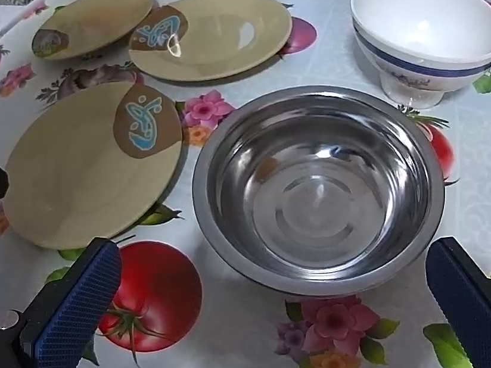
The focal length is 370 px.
How wide should I open the fingers to get around the steel bowl near (319,188), in centimetres? Answer: 13
Which object, the steel bowl near (319,188) or the white bowl near (428,35), has more distance to the camera? Answer: white bowl
What is the distance between the white bowl near (428,35) and the steel bowl near (319,188), measured point to point, in centimetres? Answer: 15
